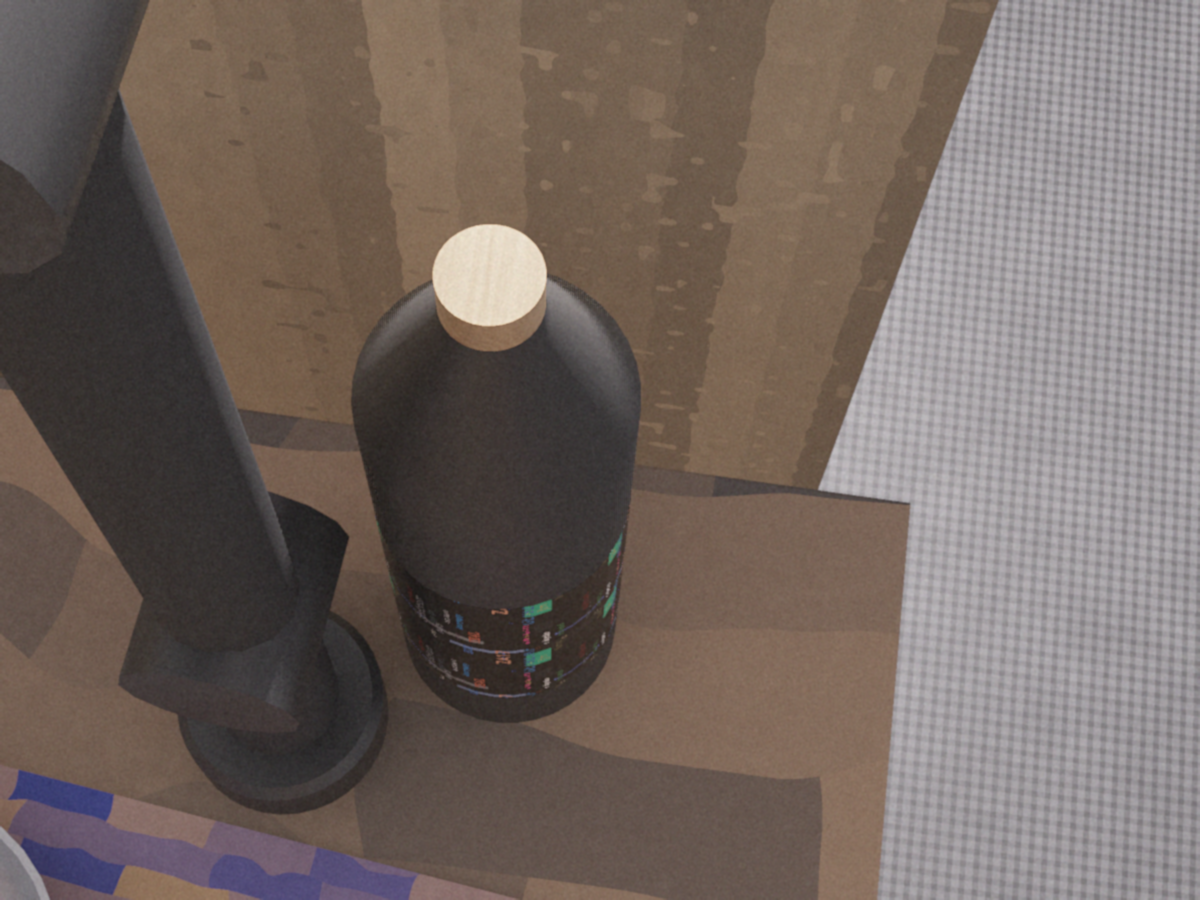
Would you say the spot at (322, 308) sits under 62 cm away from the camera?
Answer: No
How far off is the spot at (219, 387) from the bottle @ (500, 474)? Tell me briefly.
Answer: Around 10.6 cm, point to point.
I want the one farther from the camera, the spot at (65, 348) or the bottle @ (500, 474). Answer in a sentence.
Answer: That would be the bottle @ (500, 474).
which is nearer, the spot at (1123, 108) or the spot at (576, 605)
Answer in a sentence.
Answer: The spot at (576, 605) is closer to the camera.
